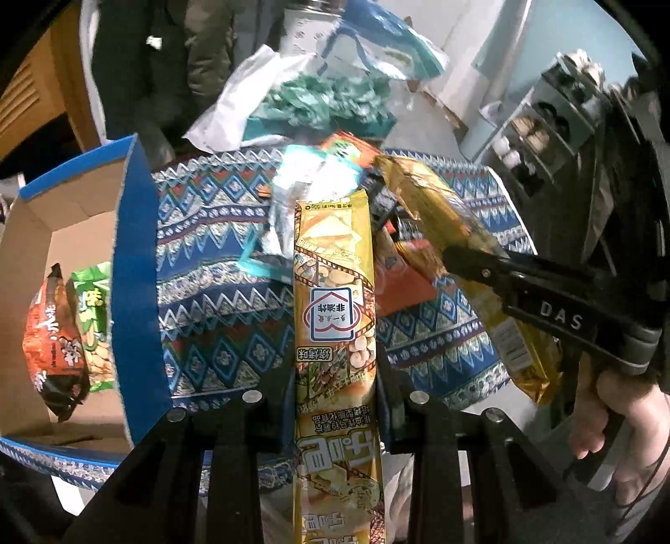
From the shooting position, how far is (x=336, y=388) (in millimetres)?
90

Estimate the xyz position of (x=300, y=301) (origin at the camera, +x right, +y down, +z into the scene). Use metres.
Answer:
(-0.014, 0.008, 0.107)

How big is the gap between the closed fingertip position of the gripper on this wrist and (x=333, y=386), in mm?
40

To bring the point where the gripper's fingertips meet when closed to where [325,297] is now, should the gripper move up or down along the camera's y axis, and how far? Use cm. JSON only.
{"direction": "up", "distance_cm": 2.8}

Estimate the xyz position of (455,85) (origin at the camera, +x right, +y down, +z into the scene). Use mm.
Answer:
(825, -1326, 1204)

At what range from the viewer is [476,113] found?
1003 mm

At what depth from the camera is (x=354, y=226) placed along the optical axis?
0.409 feet

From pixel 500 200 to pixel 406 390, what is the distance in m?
0.51

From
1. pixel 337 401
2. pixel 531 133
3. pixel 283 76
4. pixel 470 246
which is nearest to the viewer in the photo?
pixel 337 401

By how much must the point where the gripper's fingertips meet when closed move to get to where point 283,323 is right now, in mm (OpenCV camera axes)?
(-50, 7, 123)

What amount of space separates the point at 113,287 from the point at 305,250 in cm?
14.2

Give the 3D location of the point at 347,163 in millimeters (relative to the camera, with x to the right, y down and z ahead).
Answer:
(16, -132, 265)

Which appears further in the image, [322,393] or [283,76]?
[283,76]

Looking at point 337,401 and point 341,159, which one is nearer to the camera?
point 337,401

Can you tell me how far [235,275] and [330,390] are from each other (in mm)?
196

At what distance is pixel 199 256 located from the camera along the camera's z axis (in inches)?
9.74

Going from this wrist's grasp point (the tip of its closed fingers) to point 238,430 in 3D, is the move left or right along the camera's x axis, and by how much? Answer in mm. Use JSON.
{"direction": "left", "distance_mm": 27}

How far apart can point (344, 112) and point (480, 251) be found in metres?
0.41

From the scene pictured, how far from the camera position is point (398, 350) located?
279 millimetres

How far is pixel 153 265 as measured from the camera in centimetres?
23.6

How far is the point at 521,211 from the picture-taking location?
83.4 centimetres

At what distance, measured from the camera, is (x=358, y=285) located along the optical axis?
0.356 ft

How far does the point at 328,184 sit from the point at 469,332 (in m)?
0.26

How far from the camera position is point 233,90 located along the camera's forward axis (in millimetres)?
348

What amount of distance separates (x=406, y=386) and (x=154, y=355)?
22.3 cm

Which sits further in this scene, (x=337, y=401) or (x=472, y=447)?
(x=337, y=401)

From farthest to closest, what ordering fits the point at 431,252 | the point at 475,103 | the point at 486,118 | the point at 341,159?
the point at 475,103, the point at 486,118, the point at 431,252, the point at 341,159
